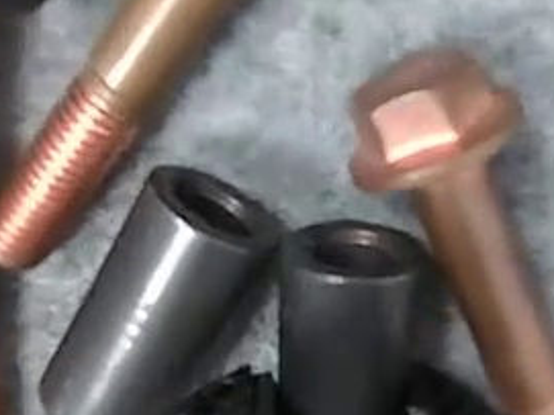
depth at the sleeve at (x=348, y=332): 11 centimeters.
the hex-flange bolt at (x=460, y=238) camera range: 11 centimeters.
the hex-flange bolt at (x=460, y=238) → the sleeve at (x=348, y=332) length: 2 centimeters.
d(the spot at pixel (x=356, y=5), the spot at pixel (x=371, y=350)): 4 centimeters.
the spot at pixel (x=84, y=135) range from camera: 11 centimeters.
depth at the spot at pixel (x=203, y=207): 12 centimeters.
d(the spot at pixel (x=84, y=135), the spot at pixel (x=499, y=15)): 5 centimeters.
